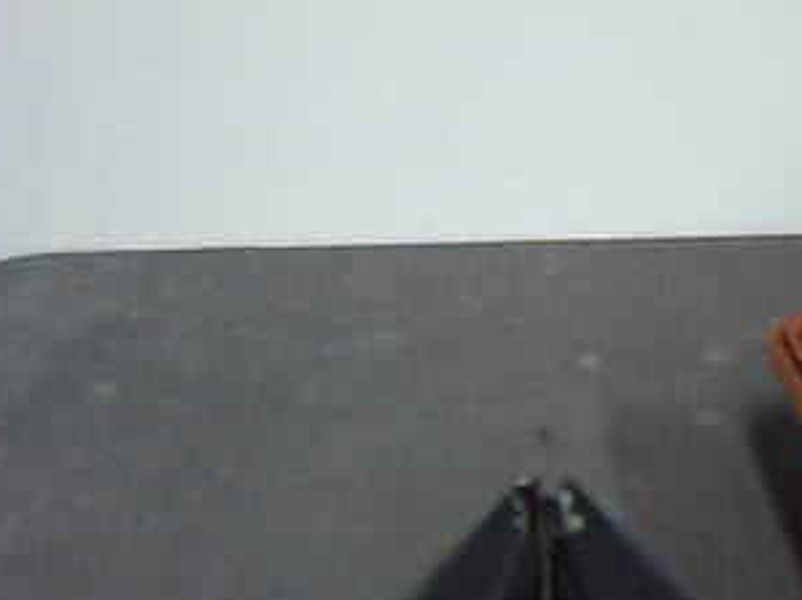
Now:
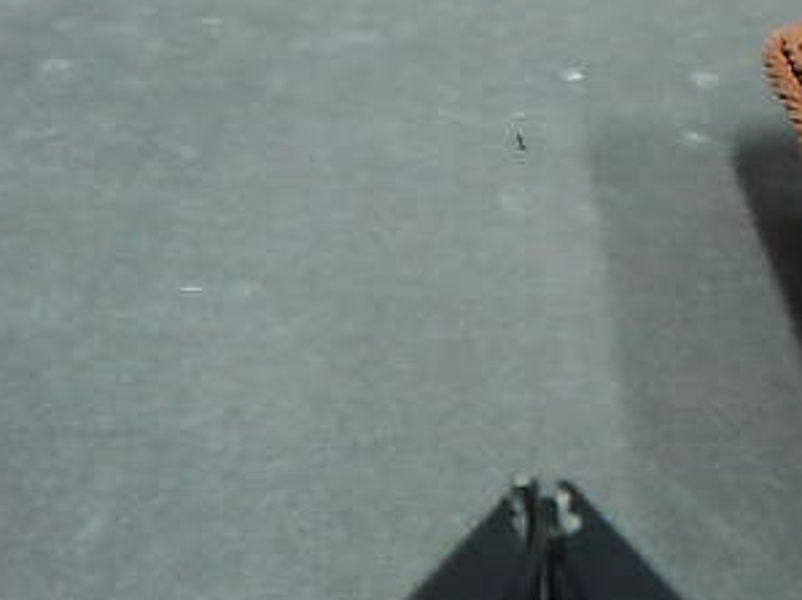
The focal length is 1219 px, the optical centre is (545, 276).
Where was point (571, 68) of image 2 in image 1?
[588, 354]
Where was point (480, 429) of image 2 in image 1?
out of view
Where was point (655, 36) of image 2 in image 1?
[666, 315]
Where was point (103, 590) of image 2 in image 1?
out of view
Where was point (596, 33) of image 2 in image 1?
[609, 317]
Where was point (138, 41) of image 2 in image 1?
[179, 358]
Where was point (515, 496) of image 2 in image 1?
on the gripper
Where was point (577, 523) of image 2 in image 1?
on the gripper
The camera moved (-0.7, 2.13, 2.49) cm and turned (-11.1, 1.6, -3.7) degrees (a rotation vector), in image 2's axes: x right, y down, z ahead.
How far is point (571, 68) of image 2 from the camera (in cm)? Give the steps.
Same point in image 1: (588, 354)
Lens distortion: small
Corrected for the turn = (588, 354) rotated by (11.1, -1.6, 3.7) degrees = (557, 119)
Parallax in y = 119 - 68 = 51 px
Pixels from centre = 119 - 276 = -157 px
Depth = (focal length * move down - pixels from centre * move ahead) / parallax = (1219 * 2.13 - (-157) * 2.49) / 51 = (2596.47 - (-390.93)) / 51 = 2987.4 / 51 = 58.6 cm
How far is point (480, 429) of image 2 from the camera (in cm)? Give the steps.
Same point in image 1: out of view, so can't triangulate
Depth ~ 34.6 cm
